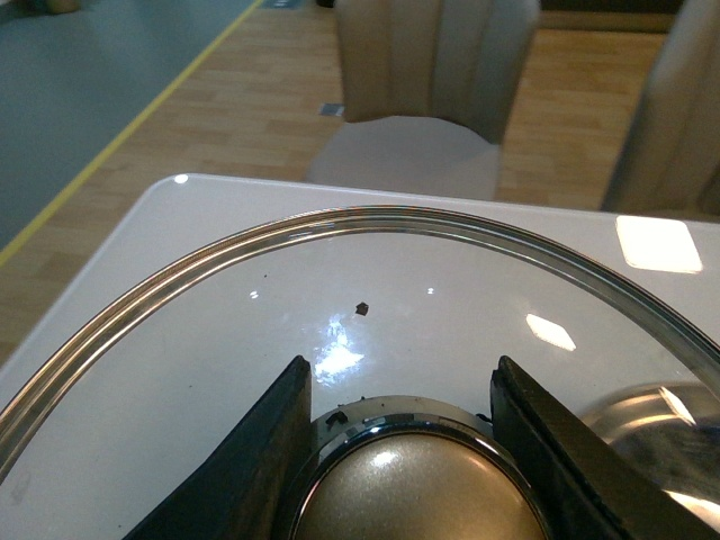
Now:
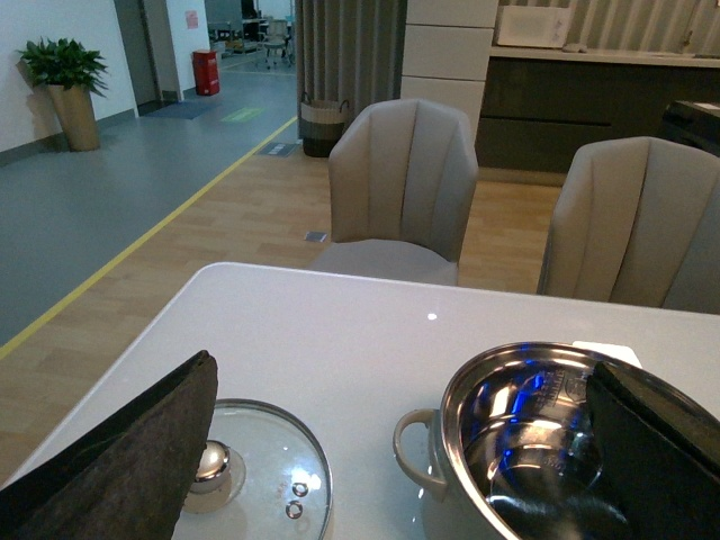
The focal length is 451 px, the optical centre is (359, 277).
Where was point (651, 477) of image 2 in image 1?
on the gripper
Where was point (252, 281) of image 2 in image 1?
[221, 203]
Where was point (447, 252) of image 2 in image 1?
[489, 131]
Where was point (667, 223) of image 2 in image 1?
out of view
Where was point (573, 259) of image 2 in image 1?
[664, 143]
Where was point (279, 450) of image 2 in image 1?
hidden
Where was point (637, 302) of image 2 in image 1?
out of view
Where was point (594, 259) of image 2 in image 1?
[693, 141]
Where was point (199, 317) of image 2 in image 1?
[145, 264]
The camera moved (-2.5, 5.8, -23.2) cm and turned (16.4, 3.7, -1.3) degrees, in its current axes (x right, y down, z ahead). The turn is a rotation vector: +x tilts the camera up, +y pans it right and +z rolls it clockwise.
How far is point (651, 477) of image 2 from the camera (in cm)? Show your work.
In image 1: it moves with the camera, so can't triangulate
Estimated depth: about 8.0 cm
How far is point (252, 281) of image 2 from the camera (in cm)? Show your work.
In image 1: (221, 203)
Lens distortion: small
With the camera's turn undone = (221, 203) rotated by (-16.4, -3.7, 1.3) degrees = (190, 329)
Parallax in x = 190 - 252 = -62 px
Pixels from centre = 190 - 359 = -169 px
Depth = (focal length * move right - pixels from centre * move ahead) / parallax = (451 * (-2.5) - (-169) * (-23.2)) / (-62) = (-1127.5 - 3920.8) / (-62) = -5048.3 / (-62) = 81.4 cm
